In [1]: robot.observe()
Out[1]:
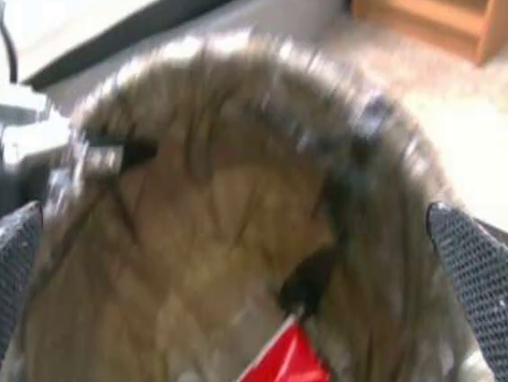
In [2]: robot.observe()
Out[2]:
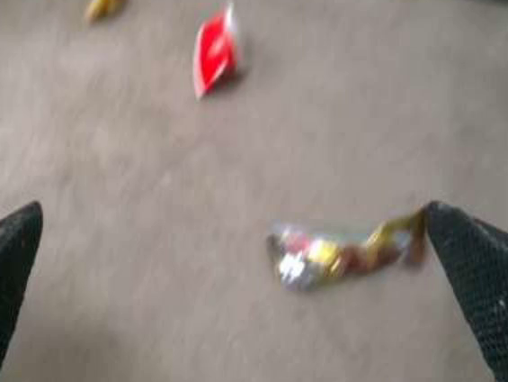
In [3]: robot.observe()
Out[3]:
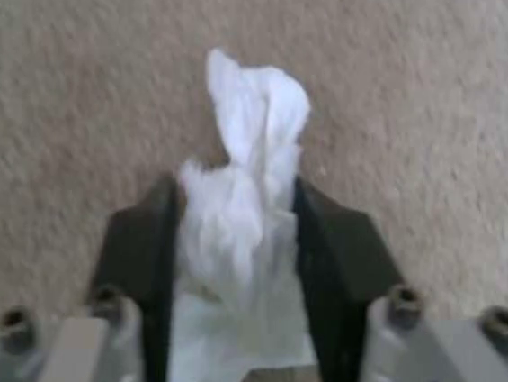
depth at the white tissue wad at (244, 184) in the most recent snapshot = 0.118 m
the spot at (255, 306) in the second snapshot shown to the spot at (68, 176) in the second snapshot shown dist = 0.304 m
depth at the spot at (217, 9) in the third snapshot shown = 0.138 m
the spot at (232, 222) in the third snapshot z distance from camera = 0.114 m
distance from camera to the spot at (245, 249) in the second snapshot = 0.554 m
